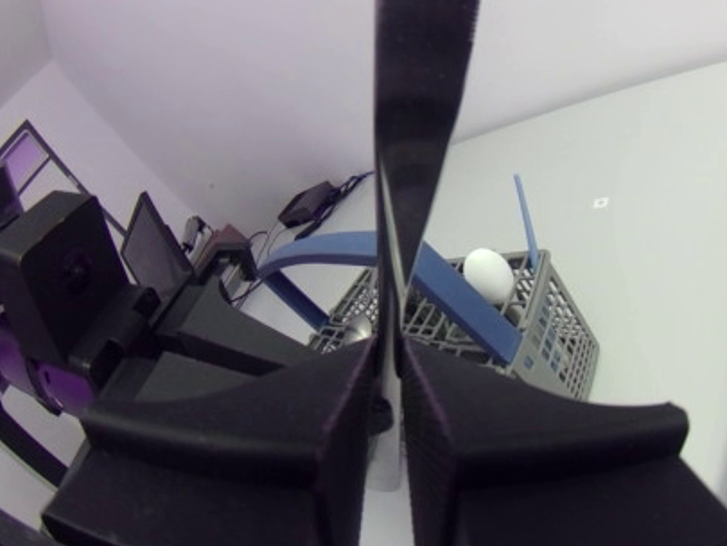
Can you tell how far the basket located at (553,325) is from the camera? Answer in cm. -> Roughly 24.2 cm.
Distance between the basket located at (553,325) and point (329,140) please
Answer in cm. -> I'd say 97.0 cm.
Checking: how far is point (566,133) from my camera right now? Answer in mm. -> Its depth is about 532 mm.
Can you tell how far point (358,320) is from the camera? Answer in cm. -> 32.3 cm.
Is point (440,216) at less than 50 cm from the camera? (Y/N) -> N
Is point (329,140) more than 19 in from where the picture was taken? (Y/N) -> Y
